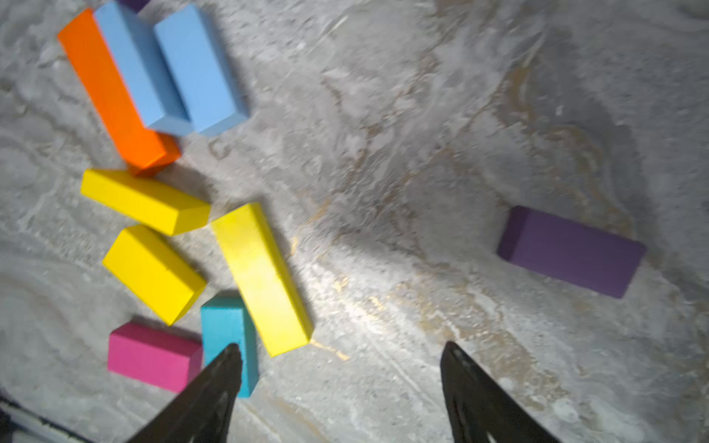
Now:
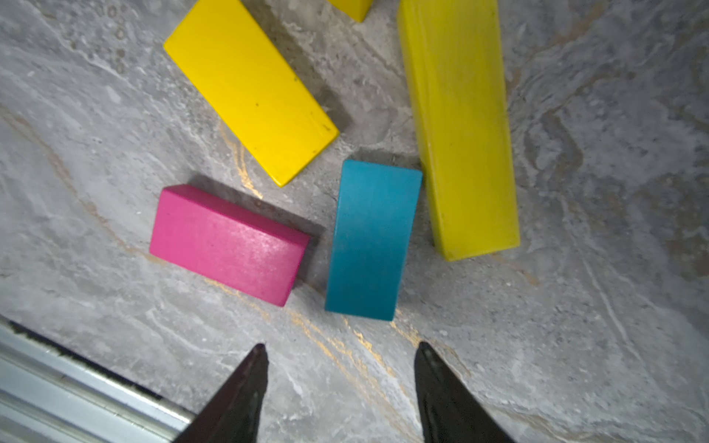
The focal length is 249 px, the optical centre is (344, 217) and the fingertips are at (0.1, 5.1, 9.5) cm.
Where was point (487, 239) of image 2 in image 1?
[289, 342]
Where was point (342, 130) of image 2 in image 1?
[208, 281]
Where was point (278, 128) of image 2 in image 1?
[163, 295]
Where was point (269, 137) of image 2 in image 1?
[159, 300]
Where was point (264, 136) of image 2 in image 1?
[157, 300]
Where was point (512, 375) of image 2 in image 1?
[353, 425]
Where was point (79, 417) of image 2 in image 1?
out of view
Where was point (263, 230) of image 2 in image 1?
[170, 349]
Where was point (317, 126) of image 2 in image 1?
[181, 292]
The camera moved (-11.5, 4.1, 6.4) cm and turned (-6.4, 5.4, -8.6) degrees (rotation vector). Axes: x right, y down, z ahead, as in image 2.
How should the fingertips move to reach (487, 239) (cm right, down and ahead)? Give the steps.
Match in image 1: (289, 342)
Lens distortion: small
Without the rotation = (289, 342) rotated by (6.4, -5.4, 8.6) degrees = (251, 301)
Shift in x = 251 - 487 = -236 px
Pixels from centre = 251 - 344 = -93 px
Depth = (focal length * move right - pixels from centre * move ahead) / shift = (249 * (-11.5) - (-93) * 6.4) / (-236) = (-2863.5 - (-595.2)) / (-236) = -2268.3 / (-236) = 9.6 cm
Right of the camera = (x - centre x) * depth / focal length = (487 - 344) * 9.6 / 249 = 5.5 cm
Down from the camera = (y - centre y) * depth / focal length = (239 - 217) * 9.6 / 249 = 0.8 cm
Offset = (right, down, depth) - fingertips = (5.5, 0.8, 9.6) - (0.1, 5.1, 9.5) = (5.4, -4.3, 0.1) cm
Would closing now pinch that exact spot? no
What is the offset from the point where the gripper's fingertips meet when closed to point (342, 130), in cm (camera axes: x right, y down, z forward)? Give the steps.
Match in image 1: (208, 281)
Lens distortion: small
Without the rotation = (208, 281) rotated by (6.4, -5.4, 8.6) degrees = (172, 232)
Shift in x = 172 - 342 = -170 px
Pixels from centre = 172 - 344 = -172 px
Depth = (focal length * move right - pixels from centre * move ahead) / shift = (249 * (-11.5) - (-172) * 6.4) / (-170) = (-2863.5 - (-1100.8)) / (-170) = -1762.7 / (-170) = 10.4 cm
Right of the camera ≈ -0.1 cm
Down from the camera ≈ -3.4 cm
Offset = (right, down, depth) - fingertips = (-0.1, -3.4, 10.4) - (0.1, 5.1, 9.5) = (-0.2, -8.5, 0.9) cm
Would closing now pinch that exact spot? no
